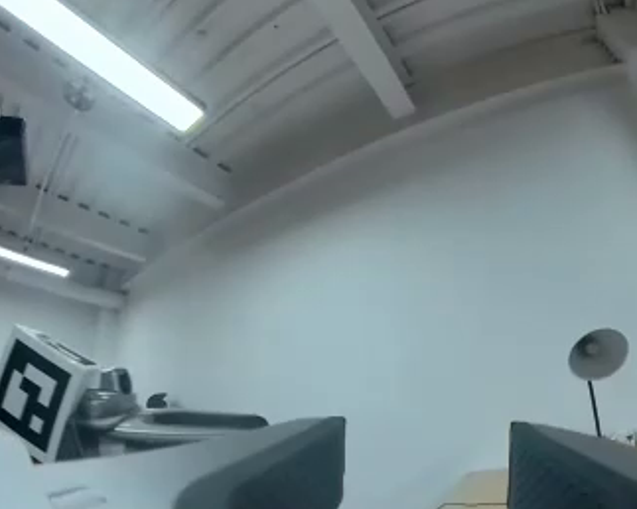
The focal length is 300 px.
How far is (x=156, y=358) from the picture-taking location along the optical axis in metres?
3.172

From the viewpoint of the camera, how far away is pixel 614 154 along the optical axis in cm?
91.8

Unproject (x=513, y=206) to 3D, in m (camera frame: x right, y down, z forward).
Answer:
(0.895, -0.250, 1.199)

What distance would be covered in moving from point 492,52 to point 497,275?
1428 millimetres

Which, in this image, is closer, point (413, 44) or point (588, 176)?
point (588, 176)

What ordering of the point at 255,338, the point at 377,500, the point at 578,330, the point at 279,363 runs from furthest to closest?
the point at 255,338 → the point at 279,363 → the point at 377,500 → the point at 578,330

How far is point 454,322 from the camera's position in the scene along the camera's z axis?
1226mm

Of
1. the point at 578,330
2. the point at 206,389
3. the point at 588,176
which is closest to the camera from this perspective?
the point at 578,330

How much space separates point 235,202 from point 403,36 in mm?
1840

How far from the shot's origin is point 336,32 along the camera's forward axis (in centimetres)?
128.5

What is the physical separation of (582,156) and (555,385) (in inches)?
43.10

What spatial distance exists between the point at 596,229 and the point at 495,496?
1.144 metres

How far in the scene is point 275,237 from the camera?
231.6 centimetres

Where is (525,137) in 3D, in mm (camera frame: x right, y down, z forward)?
(1027, -653, 1263)

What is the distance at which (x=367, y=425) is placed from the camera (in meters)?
1.358

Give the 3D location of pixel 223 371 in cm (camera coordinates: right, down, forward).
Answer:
(-75.2, 86.4, 227.3)

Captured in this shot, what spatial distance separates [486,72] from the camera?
1.466 meters

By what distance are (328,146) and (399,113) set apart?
58.8 centimetres

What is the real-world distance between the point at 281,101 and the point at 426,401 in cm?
210.4

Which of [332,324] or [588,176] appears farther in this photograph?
[332,324]

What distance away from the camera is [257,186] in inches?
100.40

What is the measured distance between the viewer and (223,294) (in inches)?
100.58

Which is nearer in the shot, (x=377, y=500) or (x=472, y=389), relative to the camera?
(x=472, y=389)
